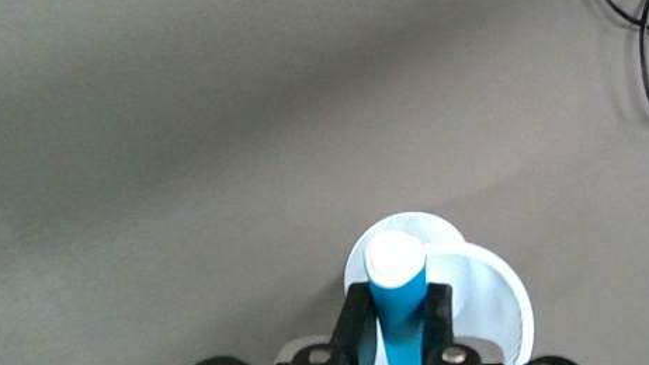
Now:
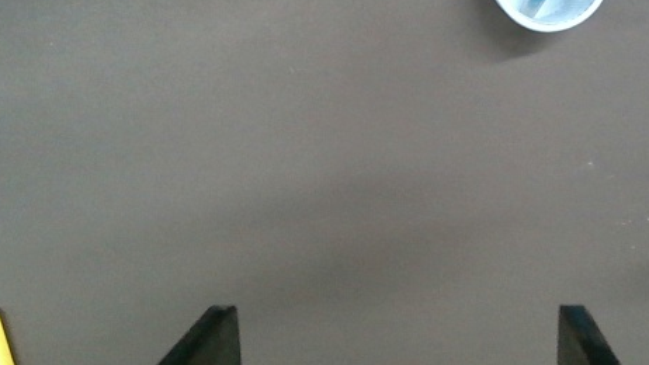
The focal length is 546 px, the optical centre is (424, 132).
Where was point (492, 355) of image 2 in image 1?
out of view
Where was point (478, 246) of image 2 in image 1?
out of view
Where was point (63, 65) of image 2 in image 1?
out of view
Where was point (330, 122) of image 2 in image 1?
out of view
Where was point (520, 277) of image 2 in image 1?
out of view
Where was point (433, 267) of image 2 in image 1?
out of view
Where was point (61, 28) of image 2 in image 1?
out of view
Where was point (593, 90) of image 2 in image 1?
out of view
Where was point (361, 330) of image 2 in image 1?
out of view
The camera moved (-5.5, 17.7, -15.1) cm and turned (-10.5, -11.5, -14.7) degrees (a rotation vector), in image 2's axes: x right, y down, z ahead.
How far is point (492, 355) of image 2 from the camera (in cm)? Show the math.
Match in image 1: out of view, so can't triangulate
Depth ≈ 59.4 cm
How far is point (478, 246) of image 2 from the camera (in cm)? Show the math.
Match in image 1: out of view, so can't triangulate
Depth ≈ 56.7 cm
